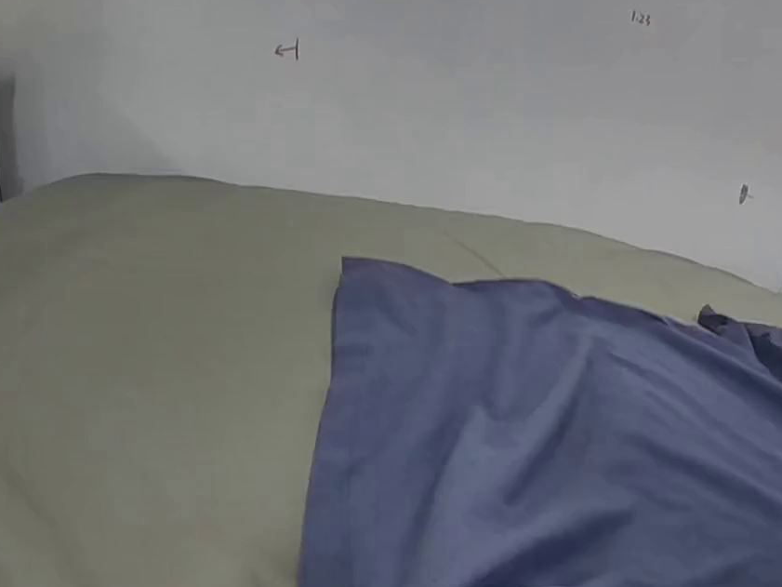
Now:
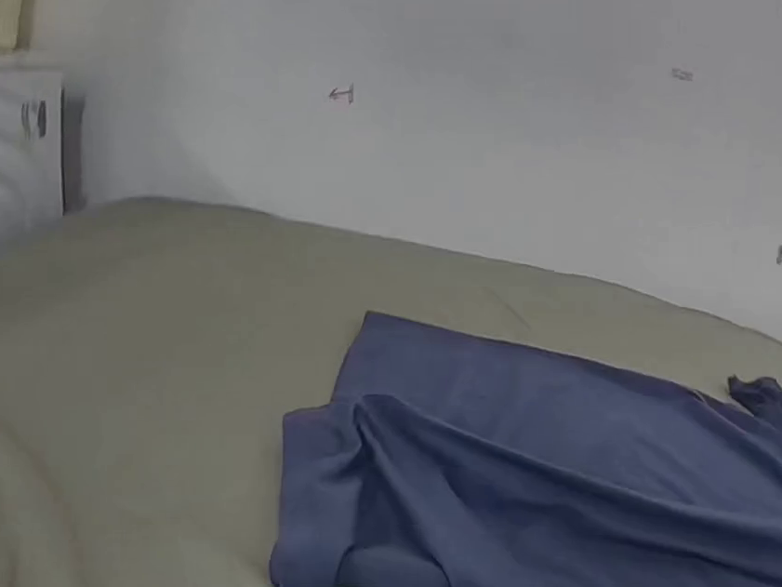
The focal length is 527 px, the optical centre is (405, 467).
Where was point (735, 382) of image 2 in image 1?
[716, 324]
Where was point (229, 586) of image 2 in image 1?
out of view
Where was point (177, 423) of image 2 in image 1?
[159, 412]
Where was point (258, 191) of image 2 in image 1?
[202, 157]
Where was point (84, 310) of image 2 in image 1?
[36, 298]
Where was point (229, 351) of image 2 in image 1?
[201, 327]
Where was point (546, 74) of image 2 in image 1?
[498, 20]
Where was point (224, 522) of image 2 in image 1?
[233, 519]
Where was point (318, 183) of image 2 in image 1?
[266, 145]
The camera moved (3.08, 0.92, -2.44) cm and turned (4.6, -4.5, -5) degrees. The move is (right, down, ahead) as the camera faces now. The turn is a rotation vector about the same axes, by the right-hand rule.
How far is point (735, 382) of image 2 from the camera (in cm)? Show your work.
Match in image 1: (716, 324)
Lens distortion: too large to triangulate
Depth by eye: about 56.9 cm
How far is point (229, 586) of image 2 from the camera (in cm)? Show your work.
Match in image 1: out of view, so can't triangulate
Depth by eye: about 24.1 cm
